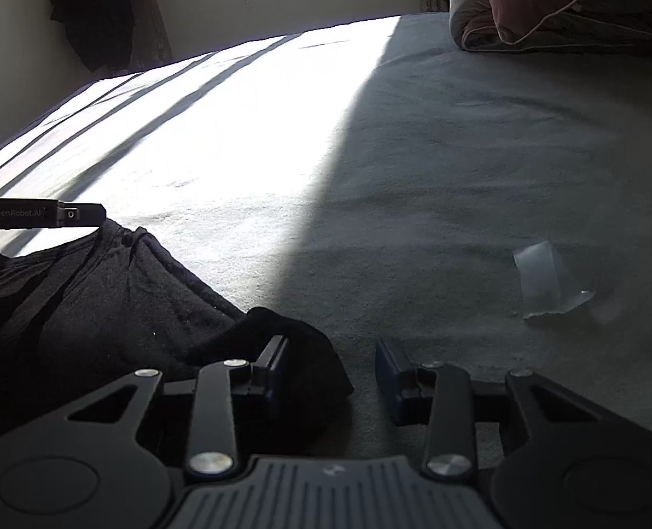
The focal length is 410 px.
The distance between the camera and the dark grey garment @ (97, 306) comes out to 199 mm.
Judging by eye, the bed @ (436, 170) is 271 mm from the camera.
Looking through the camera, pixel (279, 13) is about 2027 mm away.
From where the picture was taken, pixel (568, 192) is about 216 mm away.
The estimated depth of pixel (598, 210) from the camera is 199 mm.
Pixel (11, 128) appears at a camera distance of 1580 mm.
